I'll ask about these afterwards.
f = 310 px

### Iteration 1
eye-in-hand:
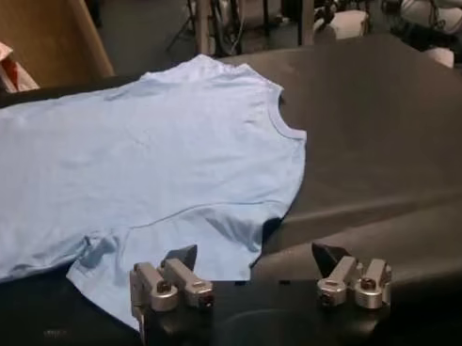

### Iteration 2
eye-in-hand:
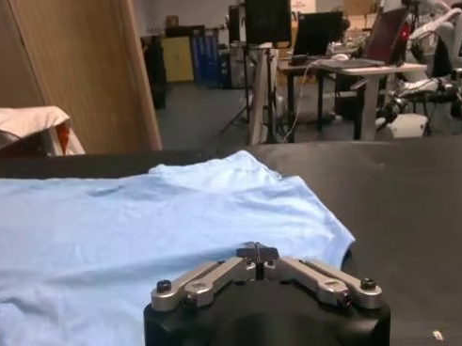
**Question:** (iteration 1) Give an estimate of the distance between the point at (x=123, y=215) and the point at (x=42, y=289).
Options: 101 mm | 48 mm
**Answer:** 101 mm

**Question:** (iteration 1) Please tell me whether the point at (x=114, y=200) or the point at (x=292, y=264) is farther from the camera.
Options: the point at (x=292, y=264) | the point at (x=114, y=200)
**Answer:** the point at (x=114, y=200)

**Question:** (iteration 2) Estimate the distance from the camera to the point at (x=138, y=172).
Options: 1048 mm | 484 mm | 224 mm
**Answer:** 484 mm

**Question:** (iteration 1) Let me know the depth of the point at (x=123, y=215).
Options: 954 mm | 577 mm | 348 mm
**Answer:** 348 mm

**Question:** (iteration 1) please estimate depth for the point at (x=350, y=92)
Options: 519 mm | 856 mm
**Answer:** 519 mm

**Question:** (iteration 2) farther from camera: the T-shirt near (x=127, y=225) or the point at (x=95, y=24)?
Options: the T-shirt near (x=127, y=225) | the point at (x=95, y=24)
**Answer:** the point at (x=95, y=24)

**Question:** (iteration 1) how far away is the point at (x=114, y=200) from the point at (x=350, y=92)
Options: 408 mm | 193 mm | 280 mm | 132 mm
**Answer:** 408 mm

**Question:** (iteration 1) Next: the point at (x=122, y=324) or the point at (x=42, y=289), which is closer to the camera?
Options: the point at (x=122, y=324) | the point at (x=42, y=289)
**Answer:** the point at (x=122, y=324)

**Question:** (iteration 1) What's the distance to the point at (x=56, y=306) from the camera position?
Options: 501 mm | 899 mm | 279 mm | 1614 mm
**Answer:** 279 mm

